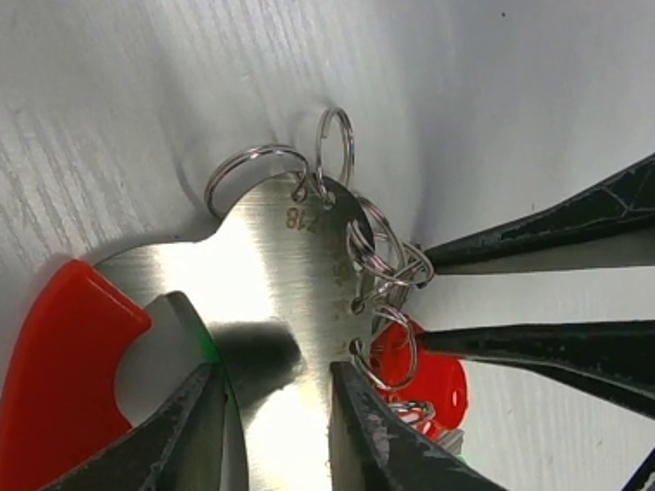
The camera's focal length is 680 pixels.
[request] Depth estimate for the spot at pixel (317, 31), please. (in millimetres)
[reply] 150
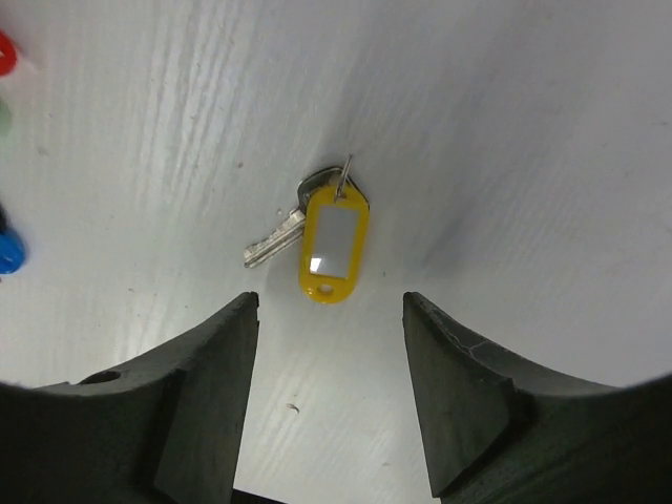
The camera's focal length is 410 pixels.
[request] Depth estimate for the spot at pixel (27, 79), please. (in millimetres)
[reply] 132
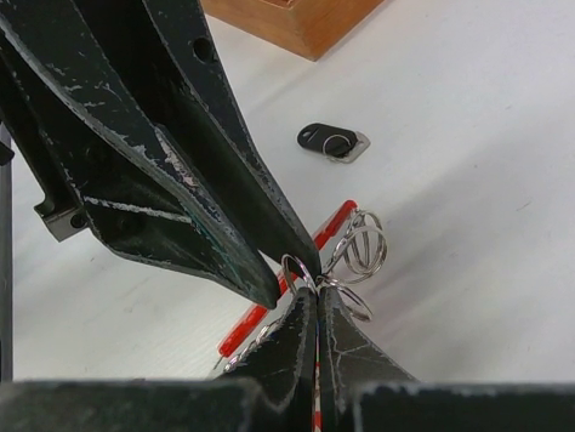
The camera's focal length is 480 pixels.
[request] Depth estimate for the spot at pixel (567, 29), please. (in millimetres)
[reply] 287
